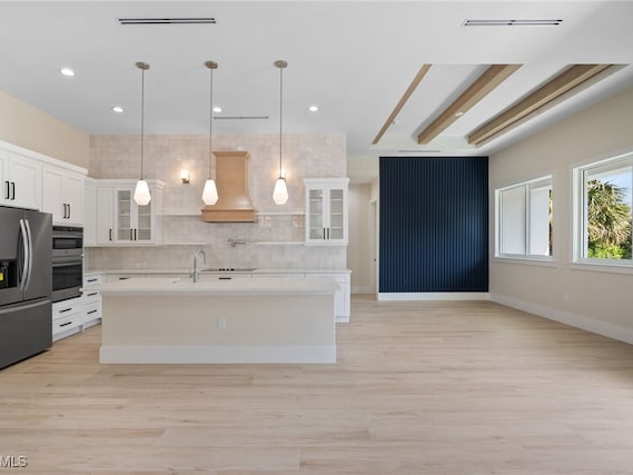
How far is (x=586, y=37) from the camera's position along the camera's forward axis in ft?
10.9

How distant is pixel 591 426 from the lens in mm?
2532

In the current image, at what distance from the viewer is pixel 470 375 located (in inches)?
136

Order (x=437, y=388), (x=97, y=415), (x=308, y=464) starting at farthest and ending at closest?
(x=437, y=388) > (x=97, y=415) > (x=308, y=464)

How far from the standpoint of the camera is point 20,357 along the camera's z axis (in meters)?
3.65

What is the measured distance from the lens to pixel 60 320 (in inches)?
178

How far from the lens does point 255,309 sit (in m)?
3.78

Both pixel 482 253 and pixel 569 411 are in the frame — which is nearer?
pixel 569 411

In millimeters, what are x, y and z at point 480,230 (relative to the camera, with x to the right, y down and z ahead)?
(3297, -133, 7831)

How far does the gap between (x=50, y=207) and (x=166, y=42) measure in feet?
8.08

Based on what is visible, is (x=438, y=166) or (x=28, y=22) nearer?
(x=28, y=22)

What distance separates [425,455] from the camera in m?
2.17

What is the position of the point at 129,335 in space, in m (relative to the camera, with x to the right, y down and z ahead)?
(-1.85, 0.97, 3.73)

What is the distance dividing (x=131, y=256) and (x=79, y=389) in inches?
130

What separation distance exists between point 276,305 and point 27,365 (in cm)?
247

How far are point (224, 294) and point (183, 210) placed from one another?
2.79 metres

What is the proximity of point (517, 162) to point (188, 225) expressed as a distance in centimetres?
572

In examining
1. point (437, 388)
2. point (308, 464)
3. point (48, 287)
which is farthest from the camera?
point (48, 287)

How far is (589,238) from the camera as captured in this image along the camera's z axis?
5406mm

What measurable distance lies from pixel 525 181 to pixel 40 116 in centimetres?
738

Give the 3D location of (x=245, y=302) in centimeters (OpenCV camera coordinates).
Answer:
(-71, 64, 378)

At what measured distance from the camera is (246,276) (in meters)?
5.64
